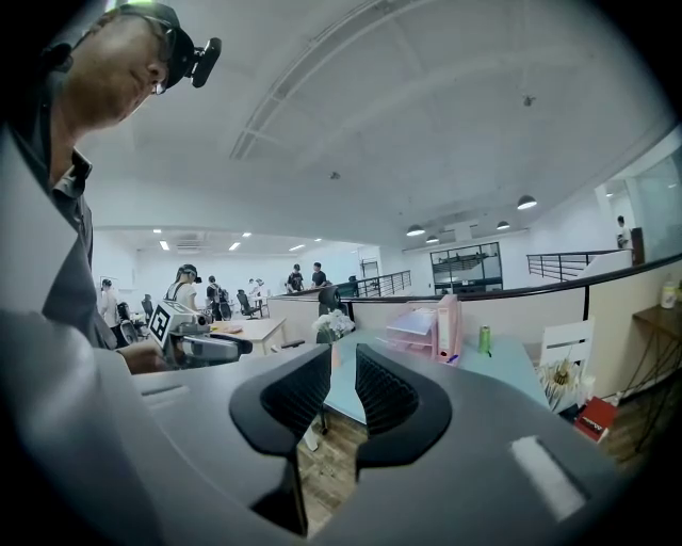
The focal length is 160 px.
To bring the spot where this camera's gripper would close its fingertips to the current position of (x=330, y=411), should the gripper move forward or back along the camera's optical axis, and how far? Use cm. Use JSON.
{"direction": "forward", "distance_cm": 44.9}

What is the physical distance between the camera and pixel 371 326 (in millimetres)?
1361

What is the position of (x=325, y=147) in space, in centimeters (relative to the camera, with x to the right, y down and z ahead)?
(-31.4, -217.6, 255.7)

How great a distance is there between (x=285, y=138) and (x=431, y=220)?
577.6 centimetres

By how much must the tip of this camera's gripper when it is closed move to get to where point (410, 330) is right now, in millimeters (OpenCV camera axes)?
(303, 225, 536)

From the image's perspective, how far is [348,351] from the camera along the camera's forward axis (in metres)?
0.997

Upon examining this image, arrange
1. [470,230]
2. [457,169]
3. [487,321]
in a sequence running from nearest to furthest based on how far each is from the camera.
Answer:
[487,321] → [457,169] → [470,230]

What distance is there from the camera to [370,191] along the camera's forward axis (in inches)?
162.39

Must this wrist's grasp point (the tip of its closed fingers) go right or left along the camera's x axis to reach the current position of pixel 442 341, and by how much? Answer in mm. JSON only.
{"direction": "right", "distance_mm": 467}

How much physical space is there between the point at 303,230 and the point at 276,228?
0.587 metres

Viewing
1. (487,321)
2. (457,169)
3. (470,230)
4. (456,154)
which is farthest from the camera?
(470,230)

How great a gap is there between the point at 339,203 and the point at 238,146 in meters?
2.519

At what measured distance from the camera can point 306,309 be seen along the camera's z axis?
187.8cm

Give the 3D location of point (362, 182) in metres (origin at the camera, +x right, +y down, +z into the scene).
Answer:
(0.516, -2.133, 3.832)

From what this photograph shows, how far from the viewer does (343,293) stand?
413.6 cm

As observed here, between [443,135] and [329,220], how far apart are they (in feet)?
10.029

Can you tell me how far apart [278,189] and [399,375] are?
3.446m

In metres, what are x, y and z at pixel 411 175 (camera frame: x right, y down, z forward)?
(1.756, -2.307, 3.590)

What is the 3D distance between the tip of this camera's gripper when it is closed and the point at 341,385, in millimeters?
789

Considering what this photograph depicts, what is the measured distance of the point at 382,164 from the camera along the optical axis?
3237 millimetres

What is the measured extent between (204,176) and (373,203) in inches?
161.43

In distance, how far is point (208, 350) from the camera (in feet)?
0.616

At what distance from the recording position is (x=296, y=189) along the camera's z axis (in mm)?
3113

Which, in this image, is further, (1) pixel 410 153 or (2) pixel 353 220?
(2) pixel 353 220

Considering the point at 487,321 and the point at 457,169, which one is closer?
the point at 487,321

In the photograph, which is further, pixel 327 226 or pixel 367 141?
pixel 327 226

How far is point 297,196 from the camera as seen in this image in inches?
124.00
